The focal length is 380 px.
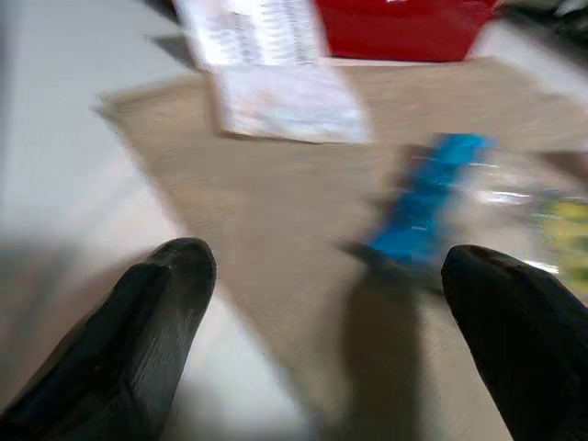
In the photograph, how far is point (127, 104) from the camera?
163mm

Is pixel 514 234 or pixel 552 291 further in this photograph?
pixel 514 234

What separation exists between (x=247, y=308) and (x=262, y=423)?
0.03 meters

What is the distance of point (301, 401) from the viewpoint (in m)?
0.10

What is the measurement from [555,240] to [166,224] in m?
0.14

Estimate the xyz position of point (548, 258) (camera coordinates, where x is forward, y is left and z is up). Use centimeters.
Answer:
(13.2, -9.1, -1.3)

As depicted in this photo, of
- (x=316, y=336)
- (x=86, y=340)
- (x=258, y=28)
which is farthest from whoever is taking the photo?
(x=258, y=28)

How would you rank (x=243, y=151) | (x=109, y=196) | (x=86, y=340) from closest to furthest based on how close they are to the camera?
(x=86, y=340), (x=109, y=196), (x=243, y=151)

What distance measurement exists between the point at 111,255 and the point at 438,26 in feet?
0.89

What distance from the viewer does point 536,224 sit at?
0.14 meters

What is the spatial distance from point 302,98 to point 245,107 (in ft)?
0.11

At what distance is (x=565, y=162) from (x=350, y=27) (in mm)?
157

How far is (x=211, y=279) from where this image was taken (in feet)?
0.34

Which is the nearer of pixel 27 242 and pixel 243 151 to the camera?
pixel 27 242

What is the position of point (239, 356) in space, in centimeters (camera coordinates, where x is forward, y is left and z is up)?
(10.2, 1.5, -3.6)

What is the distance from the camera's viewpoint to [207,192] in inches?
5.51

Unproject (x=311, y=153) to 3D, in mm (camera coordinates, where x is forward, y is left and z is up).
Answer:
(170, -8, 31)

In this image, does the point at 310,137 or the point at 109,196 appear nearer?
the point at 109,196

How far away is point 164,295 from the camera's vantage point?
0.234 feet

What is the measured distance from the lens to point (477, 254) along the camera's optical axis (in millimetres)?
91

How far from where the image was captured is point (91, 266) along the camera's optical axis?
0.11 meters

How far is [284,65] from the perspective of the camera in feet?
0.68

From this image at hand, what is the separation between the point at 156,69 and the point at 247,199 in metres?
0.10
